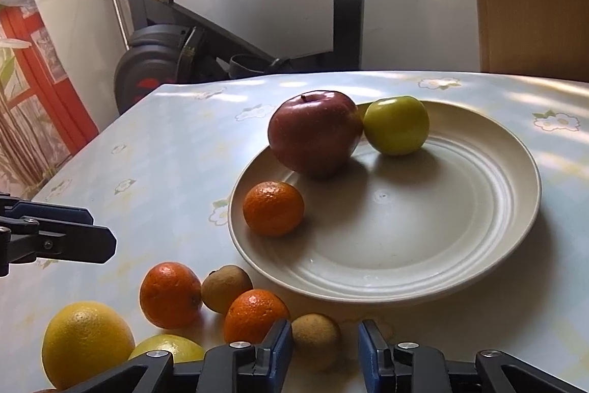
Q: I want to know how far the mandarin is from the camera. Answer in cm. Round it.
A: 23
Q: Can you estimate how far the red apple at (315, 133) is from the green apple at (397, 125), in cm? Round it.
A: 6
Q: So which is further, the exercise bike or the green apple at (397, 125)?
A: exercise bike
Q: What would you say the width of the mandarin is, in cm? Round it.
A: 4
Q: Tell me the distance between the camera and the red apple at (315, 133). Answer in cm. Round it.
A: 24
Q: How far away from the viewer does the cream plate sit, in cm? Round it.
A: 23
